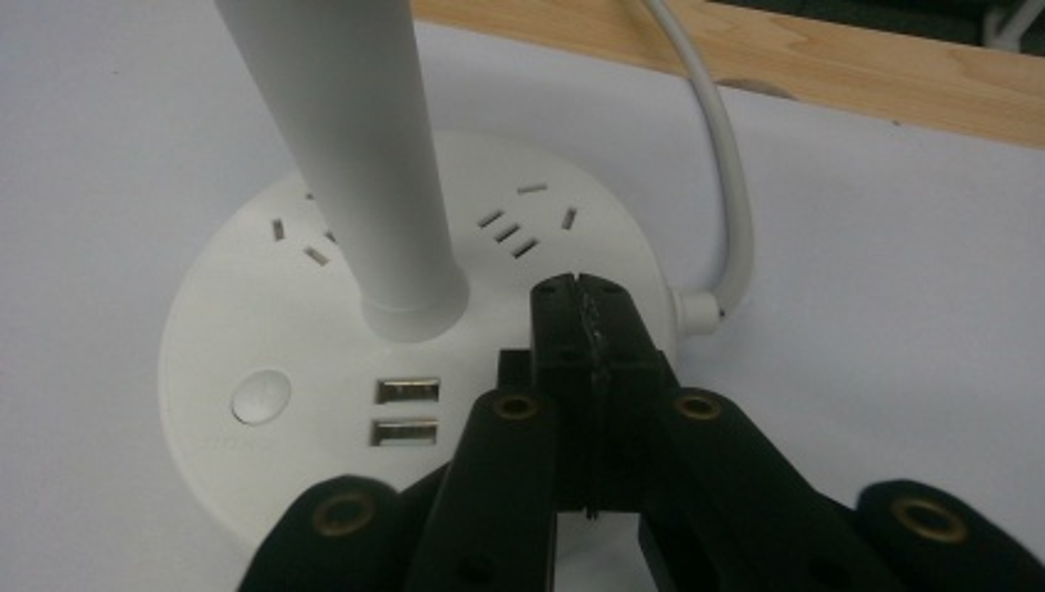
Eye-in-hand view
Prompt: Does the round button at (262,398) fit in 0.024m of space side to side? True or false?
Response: True

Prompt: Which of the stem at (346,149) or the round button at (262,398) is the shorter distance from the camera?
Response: The stem

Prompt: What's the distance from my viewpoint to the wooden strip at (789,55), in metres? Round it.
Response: 0.25m

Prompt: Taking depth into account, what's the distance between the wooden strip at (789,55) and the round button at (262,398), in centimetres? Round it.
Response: 27cm

